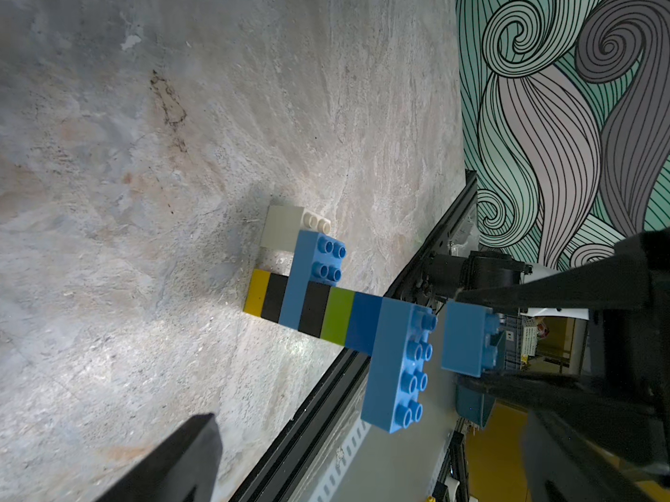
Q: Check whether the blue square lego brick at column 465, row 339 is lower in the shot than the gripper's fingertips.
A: No.
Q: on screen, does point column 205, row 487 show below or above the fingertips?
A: Below.
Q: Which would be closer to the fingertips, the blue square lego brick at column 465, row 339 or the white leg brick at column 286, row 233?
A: The blue square lego brick.
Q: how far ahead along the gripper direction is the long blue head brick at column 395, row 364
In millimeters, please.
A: Roughly 62 mm.
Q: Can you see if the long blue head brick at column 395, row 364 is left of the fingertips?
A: No.
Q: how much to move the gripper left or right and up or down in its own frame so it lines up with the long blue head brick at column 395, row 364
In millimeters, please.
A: 14 mm right, 40 mm down.
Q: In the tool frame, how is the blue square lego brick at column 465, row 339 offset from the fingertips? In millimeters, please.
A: 47 mm right, 22 mm down, 59 mm forward.
